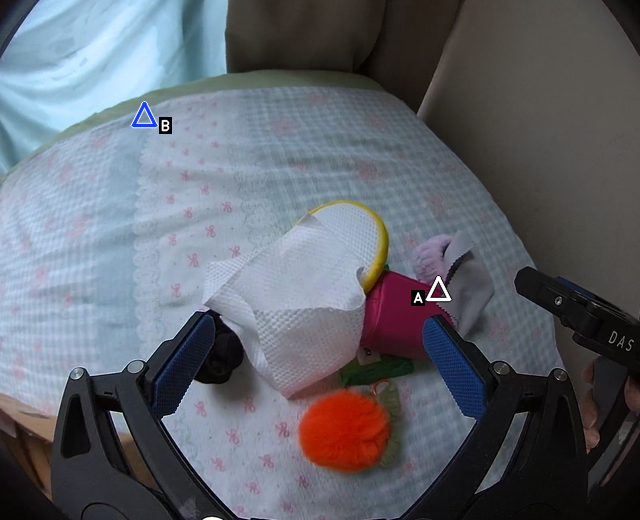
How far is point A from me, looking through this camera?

0.226 m.

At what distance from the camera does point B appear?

0.332 m.

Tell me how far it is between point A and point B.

0.566 m.

